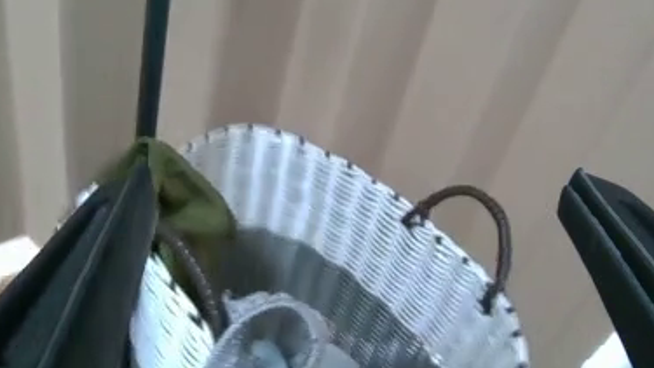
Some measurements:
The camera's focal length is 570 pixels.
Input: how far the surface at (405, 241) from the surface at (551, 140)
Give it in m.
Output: Roughly 0.291 metres.
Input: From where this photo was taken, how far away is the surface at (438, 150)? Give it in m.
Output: It's roughly 0.781 metres from the lens.
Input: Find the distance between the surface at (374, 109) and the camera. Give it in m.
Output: It's 0.737 metres away.
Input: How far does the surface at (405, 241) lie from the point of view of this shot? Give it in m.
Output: 0.638 metres from the camera.
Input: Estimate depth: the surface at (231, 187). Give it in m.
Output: I'd estimate 0.678 metres.
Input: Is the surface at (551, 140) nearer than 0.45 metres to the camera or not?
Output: no
